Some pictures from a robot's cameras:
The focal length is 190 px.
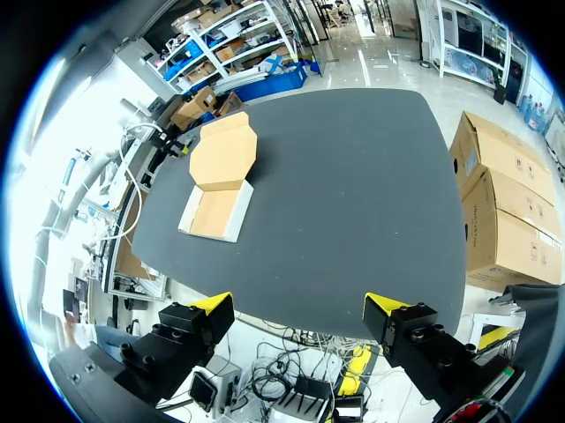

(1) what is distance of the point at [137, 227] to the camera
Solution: 67.1 centimetres
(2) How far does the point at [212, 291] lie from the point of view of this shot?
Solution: 38.7 centimetres
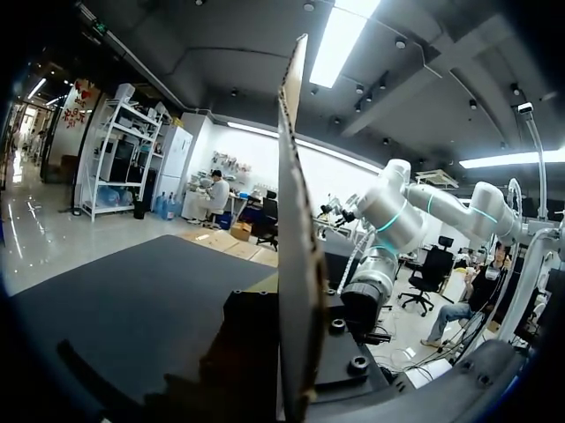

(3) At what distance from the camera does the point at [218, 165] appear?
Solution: 483.4 centimetres
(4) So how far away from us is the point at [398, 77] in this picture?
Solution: 177.7 centimetres
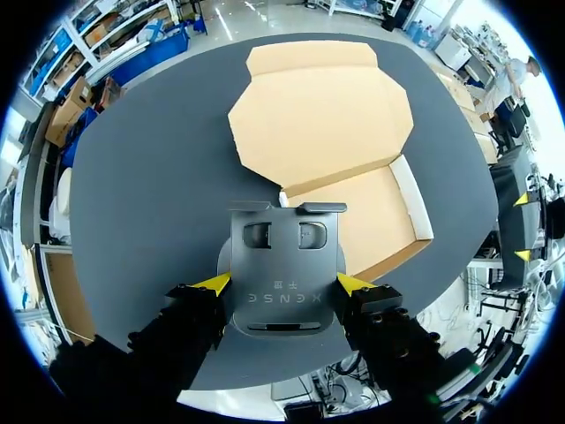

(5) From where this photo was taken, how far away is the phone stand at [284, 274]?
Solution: 9.6 centimetres
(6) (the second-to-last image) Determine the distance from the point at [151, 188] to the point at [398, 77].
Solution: 473.9 centimetres
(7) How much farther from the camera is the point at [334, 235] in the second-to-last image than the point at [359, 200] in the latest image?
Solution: 178.9 centimetres
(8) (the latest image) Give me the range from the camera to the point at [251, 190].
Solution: 25.3 centimetres
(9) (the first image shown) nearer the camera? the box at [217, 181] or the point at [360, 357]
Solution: The box at [217, 181]
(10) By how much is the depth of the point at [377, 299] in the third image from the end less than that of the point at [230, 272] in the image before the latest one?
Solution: 46.3 centimetres
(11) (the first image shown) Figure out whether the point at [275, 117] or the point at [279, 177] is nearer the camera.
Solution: The point at [279, 177]
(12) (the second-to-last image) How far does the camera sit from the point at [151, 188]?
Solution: 313.1 centimetres
